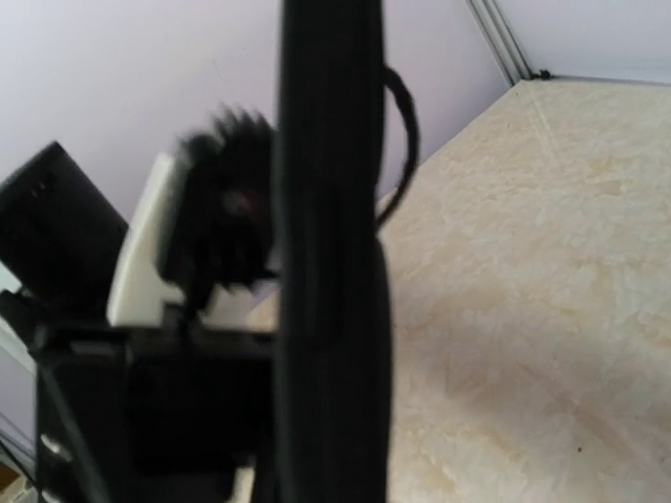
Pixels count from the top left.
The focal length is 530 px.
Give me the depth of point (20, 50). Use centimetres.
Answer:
Approx. 60.2 cm.
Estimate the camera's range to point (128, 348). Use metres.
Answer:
Approx. 0.159 m.
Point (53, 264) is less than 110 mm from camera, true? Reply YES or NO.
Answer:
NO.
